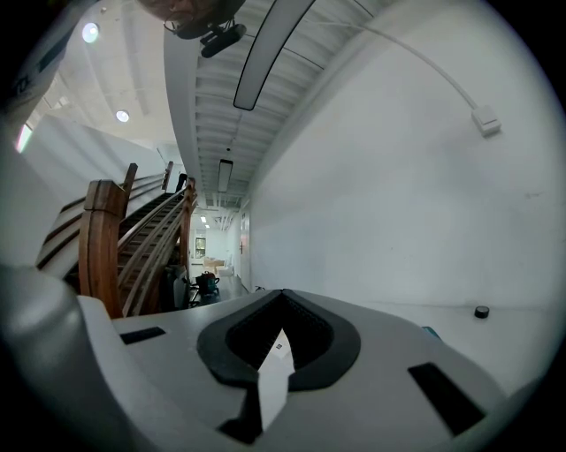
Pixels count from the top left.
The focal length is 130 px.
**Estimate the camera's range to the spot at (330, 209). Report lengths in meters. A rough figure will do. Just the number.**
0.79

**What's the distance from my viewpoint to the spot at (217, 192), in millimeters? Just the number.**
3235

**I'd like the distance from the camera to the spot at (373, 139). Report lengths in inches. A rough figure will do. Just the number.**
20

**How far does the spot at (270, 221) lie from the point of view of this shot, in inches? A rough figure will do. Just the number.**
66

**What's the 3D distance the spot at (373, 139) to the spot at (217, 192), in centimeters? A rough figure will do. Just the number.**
349

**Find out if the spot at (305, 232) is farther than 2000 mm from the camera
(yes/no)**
no

